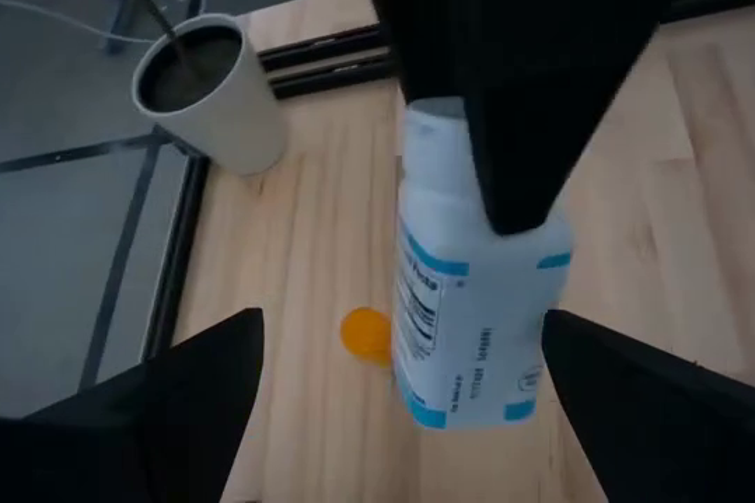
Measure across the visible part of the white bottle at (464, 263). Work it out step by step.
Actual span ≈ 4.2 cm
Edges: (399, 261), (567, 268)
Apparent span = √((567 - 399)² + (268 - 261)²) = 168 px
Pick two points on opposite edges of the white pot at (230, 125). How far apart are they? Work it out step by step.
Actual span ≈ 11.7 cm
Edges: (163, 126), (265, 75)
Apparent span = √((265 - 163)² + (126 - 75)²) = 114 px
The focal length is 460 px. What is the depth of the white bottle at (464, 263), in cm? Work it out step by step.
Depth = focal length × actual span / apparent span = 460 × 4.2 / 168 = 11.5 cm
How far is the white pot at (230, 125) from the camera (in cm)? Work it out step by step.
Depth = focal length × actual span / apparent span = 460 × 11.7 / 114 = 47.2 cm
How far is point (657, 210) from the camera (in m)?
0.40
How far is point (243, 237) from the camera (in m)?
0.52
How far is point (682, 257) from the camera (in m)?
0.38
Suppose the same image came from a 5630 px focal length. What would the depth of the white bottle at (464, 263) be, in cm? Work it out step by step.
Depth = focal length × actual span / apparent span = 5630 × 4.2 / 168 = 140.8 cm
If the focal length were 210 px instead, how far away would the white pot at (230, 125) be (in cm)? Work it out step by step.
Depth = focal length × actual span / apparent span = 210 × 11.7 / 114 = 21.6 cm
